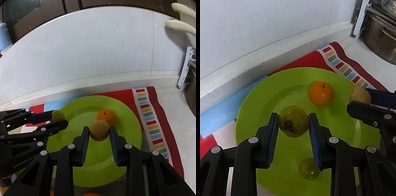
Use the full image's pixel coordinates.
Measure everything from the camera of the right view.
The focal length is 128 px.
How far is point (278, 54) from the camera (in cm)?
22.9
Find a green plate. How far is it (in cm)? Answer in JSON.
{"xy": [257, 96], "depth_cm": 19.7}
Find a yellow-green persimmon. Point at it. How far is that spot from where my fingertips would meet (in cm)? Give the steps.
Where the fingertips would meet: at (292, 117), depth ≈ 13.1 cm
Yellow-green persimmon: at (293, 121), depth ≈ 10.6 cm
Forward = object depth − fingertip depth = 10.6 − 13.1 = -2.5 cm
Right of the fingertips ≈ 0.0 cm
Down from the fingertips ≈ -0.3 cm
Straight-line distance = √(forward² + right² + down²) = √((-2.5)² + 0.0² + (-0.3)²) = 2.5 cm
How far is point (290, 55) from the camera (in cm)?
25.0
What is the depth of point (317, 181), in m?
0.12
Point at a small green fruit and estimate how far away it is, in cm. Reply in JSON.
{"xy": [308, 170], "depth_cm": 12.2}
